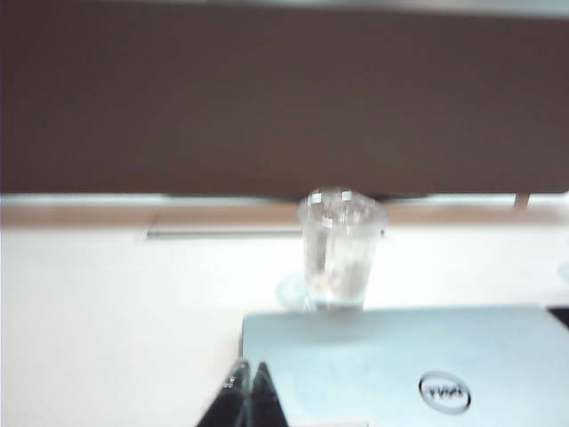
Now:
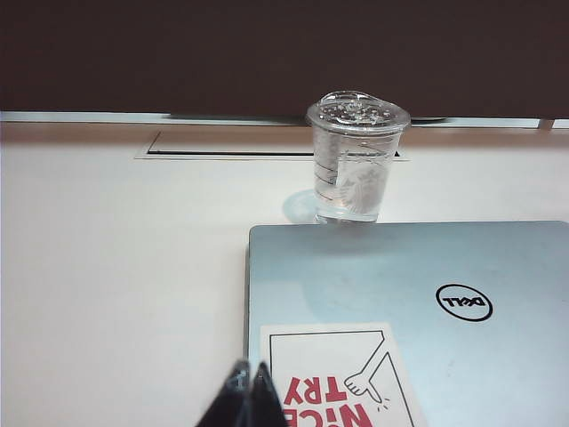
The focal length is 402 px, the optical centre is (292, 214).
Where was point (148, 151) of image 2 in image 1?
[146, 233]
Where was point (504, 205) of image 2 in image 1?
[483, 286]
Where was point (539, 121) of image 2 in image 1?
[515, 196]
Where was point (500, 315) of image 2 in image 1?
[479, 406]
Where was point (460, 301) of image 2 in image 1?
[440, 391]
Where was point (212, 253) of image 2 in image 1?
[207, 342]
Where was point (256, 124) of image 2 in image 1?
[250, 202]
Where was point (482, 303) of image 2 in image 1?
[461, 394]
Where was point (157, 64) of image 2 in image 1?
[159, 151]
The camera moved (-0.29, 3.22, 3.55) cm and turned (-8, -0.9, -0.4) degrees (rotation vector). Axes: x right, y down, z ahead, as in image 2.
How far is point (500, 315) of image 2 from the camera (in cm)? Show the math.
Match in image 1: (479, 406)
Lens distortion: small
Corrected for the turn = (479, 406) rotated by (8, 0.9, 0.4) degrees = (475, 343)
Parallax in y = 343 − 315 = 28 px
Pixels from centre = 343 − 214 = 129 px
Depth = (focal length × move down − pixels from centre × move ahead) / parallax = (402 × 3.22 − 129 × 3.55) / 28 = (1294.44 − 457.95) / 28 = 836.49 / 28 = 29.9 cm
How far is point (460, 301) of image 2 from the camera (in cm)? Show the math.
Match in image 1: (440, 391)
Lens distortion: small
Corrected for the turn = (440, 391) rotated by (8, 0.9, 0.4) degrees = (439, 329)
Parallax in y = 329 − 301 = 28 px
Pixels from centre = 329 − 214 = 115 px
Depth = (focal length × move down − pixels from centre × move ahead) / parallax = (402 × 3.22 − 115 × 3.55) / 28 = (1294.44 − 408.25) / 28 = 886.19 / 28 = 31.6 cm
